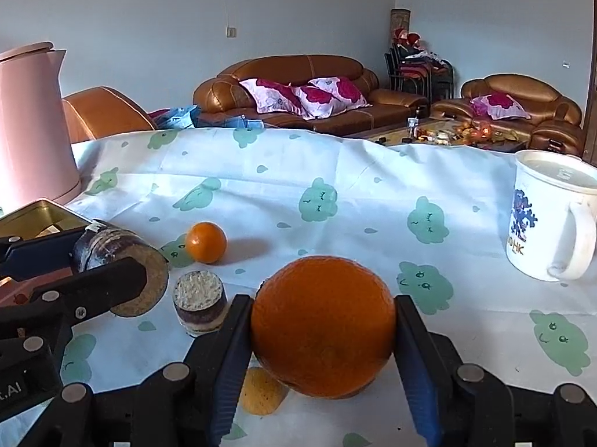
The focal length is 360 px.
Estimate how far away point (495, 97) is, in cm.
304.2
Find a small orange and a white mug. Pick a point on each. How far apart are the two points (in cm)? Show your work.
Small orange: pixel (204, 242), depth ~ 28.5 cm
White mug: pixel (559, 198), depth ~ 23.4 cm
Offset in the image plane ~ 28.5 cm
Depth offset = 28.5 - 23.4 = 5.1 cm
Total distance = sqrt(offset in the image plane**2 + depth offset**2) = sqrt(28.5**2 + 5.1**2) = 29.0 cm
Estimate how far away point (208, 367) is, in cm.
7.9
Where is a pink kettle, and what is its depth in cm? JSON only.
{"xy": [31, 154], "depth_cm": 34.9}
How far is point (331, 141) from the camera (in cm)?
43.0
